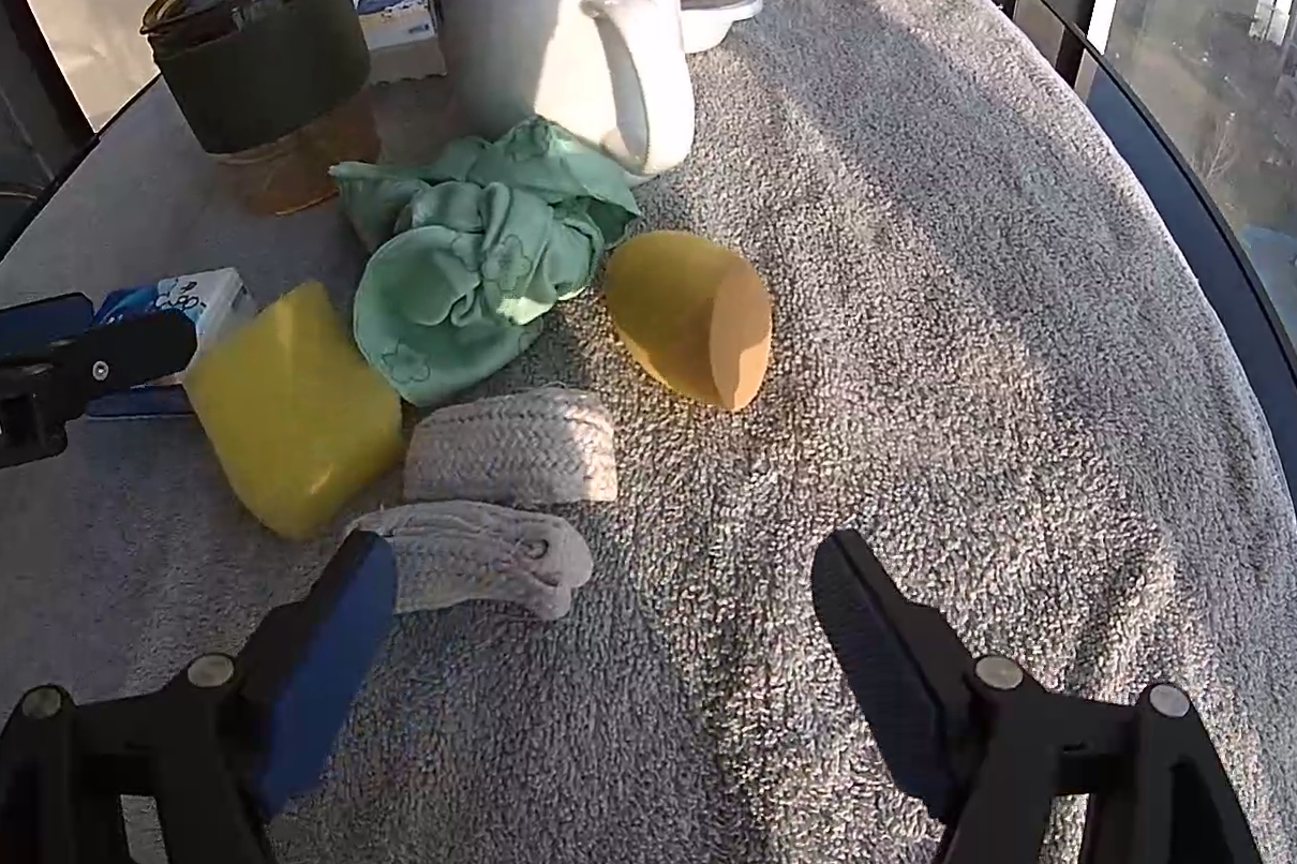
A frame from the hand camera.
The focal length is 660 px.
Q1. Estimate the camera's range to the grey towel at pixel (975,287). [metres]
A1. 0.192 metres

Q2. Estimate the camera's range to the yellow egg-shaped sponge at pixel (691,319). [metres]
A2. 0.156 metres

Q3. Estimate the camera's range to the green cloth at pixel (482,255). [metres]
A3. 0.162 metres

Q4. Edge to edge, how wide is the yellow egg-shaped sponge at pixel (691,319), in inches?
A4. 1.9 inches

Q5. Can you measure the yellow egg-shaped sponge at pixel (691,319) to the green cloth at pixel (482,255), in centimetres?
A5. 5.4 centimetres

